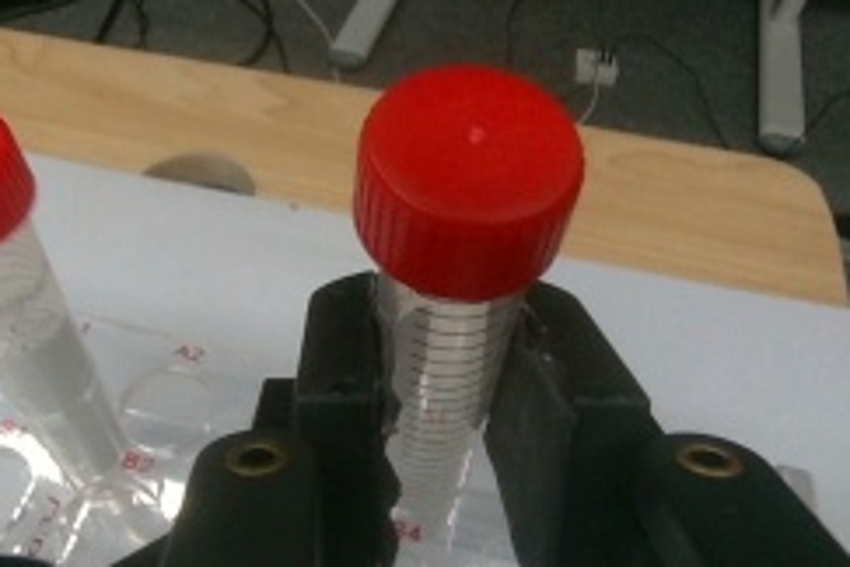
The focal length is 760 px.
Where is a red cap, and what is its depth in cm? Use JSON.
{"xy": [470, 145], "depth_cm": 5.7}
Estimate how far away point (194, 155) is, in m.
0.32
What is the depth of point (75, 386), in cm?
13.5
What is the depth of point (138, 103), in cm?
33.8
